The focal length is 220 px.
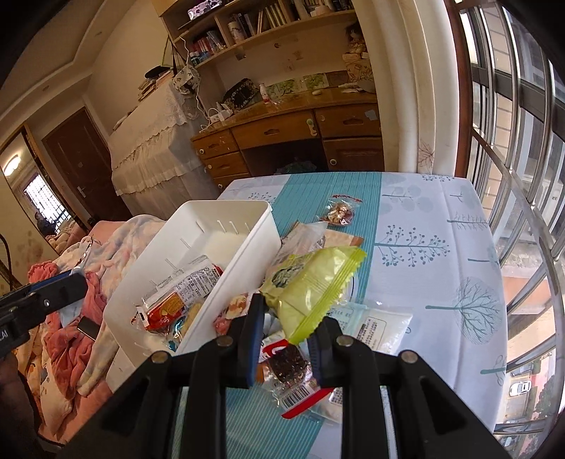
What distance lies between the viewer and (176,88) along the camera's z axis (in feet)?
3.47

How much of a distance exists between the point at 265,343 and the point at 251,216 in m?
0.24

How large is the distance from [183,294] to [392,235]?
355mm

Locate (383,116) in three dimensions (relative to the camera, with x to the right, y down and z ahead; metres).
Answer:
(0.230, -0.290, 0.394)

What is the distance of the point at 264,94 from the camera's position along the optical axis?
3.588 feet

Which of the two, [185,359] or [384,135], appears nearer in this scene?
[185,359]

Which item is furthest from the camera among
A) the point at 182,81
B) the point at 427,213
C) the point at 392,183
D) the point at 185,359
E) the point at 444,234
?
the point at 182,81

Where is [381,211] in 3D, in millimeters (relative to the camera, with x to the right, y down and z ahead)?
(180, -58, 362)

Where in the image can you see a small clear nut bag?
[340,211]

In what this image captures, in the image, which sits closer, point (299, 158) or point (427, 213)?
point (427, 213)

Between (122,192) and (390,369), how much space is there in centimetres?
269.4

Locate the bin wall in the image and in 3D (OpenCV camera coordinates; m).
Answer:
(244,261), at (-0.053, 0.025, 0.289)

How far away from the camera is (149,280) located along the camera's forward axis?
1.267 ft

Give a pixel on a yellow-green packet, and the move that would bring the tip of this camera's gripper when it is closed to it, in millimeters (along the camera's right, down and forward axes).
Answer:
(311,286), offset (11, -18, -38)

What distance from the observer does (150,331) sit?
0.31 meters

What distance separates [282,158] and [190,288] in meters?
1.37

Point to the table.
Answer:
(424, 226)

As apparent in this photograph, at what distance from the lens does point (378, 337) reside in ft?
0.67

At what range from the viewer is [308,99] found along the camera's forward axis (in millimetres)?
911

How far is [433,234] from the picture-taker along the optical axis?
0.29 meters

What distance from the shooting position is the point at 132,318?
319 mm
